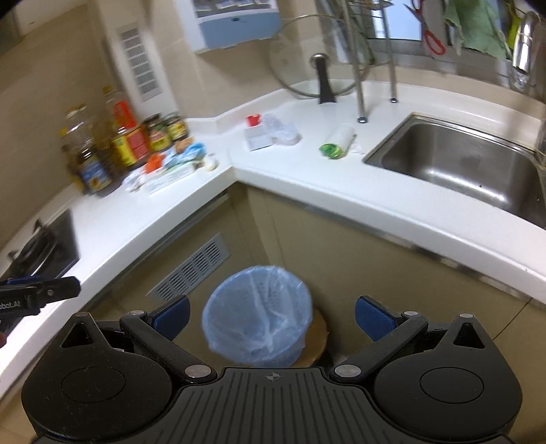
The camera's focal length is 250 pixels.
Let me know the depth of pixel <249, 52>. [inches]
Approximately 26.1in.
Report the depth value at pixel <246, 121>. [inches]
It's about 29.4in away.
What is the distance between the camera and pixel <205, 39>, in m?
Close to 0.488m.
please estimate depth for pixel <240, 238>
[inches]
Close to 25.8in.
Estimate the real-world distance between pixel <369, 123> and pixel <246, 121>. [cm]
Straight line: 38.0cm.
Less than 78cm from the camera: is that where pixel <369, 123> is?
yes
